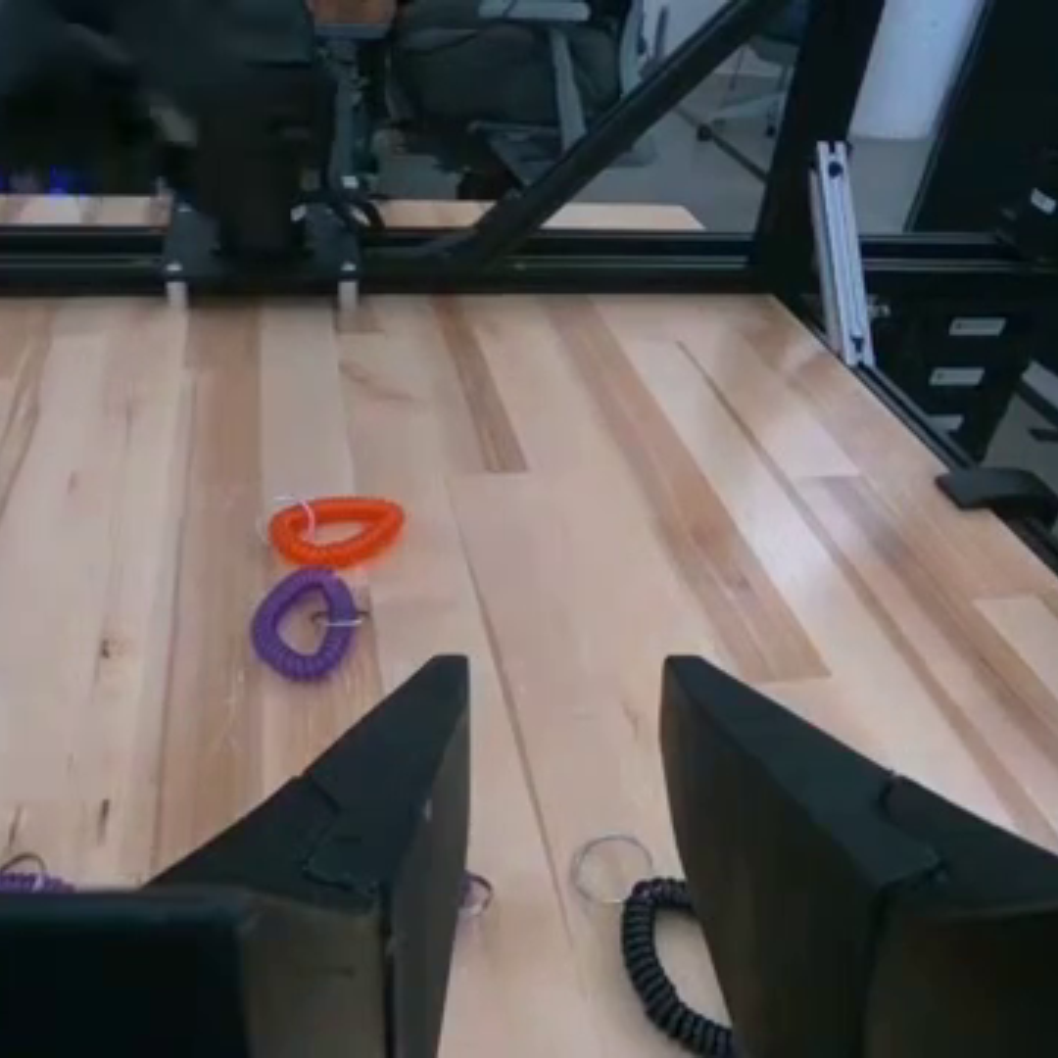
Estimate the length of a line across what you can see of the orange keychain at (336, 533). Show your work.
Actual size ≈ 5.7 cm
Endpoints: (268, 533), (398, 533)
Apparent size = 398 − 268 = 130 px
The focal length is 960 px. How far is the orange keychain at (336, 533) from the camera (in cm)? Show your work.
Depth = focal length × actual size ÷ apparent size = 960 × 5.7 ÷ 130 = 42.1 cm
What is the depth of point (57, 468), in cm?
45.8
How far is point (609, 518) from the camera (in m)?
0.46
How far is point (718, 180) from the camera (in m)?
3.31
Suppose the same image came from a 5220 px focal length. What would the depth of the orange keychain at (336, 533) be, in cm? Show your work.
Depth = focal length × actual size ÷ apparent size = 5220 × 5.7 ÷ 130 = 228.9 cm
